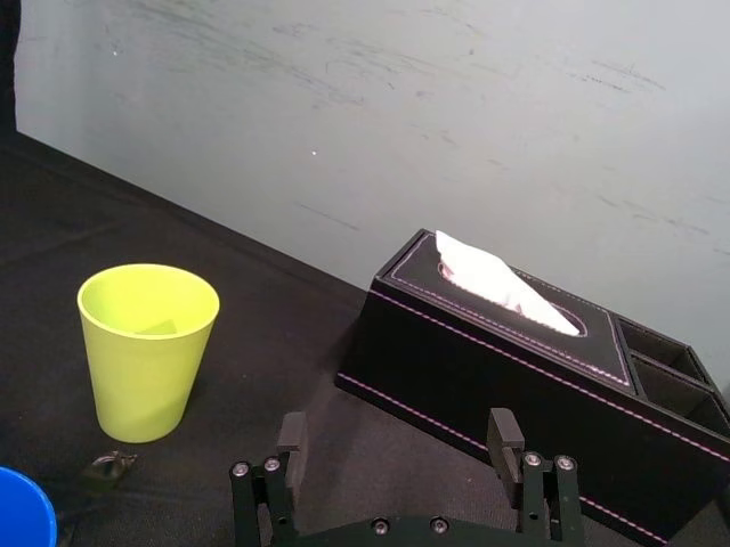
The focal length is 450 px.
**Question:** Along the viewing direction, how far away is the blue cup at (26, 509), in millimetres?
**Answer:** 133 mm

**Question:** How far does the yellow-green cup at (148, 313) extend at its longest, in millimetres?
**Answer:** 94 mm

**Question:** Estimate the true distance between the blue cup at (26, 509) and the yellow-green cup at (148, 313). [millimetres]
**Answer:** 132 mm

